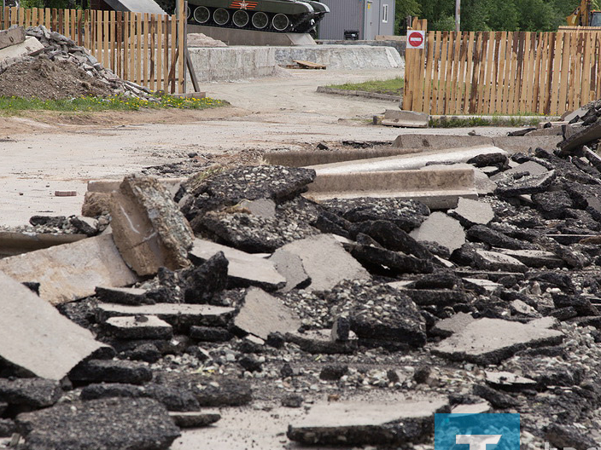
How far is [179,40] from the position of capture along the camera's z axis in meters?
39.5

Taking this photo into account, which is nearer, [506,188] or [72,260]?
[72,260]

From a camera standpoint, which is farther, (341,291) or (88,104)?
(88,104)

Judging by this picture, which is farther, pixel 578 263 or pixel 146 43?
pixel 146 43

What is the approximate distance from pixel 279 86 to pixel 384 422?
152ft

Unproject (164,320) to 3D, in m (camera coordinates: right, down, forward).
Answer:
(-0.67, 0.47, 8.63)

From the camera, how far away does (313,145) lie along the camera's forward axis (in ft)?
82.6

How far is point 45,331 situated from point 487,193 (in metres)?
8.64

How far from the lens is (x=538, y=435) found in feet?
22.8

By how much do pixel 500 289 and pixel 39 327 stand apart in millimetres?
3912

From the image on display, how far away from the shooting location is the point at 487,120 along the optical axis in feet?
111

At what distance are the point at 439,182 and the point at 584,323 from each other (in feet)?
16.5

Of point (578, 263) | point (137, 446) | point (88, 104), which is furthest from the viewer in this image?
point (88, 104)

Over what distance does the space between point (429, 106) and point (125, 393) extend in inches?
1108

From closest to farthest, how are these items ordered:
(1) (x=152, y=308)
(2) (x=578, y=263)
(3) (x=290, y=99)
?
(1) (x=152, y=308) → (2) (x=578, y=263) → (3) (x=290, y=99)

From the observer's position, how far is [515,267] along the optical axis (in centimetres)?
1209

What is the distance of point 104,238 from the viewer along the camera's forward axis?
402 inches

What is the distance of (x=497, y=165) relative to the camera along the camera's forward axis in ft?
57.0

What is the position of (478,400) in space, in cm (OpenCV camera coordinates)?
(76, 75, 750)

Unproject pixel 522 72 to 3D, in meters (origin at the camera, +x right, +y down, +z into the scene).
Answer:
(4.36, -3.02, 34.59)

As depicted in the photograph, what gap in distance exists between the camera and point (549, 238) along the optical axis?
14.1 metres

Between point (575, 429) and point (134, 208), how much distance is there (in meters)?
3.96

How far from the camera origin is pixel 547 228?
1470 centimetres
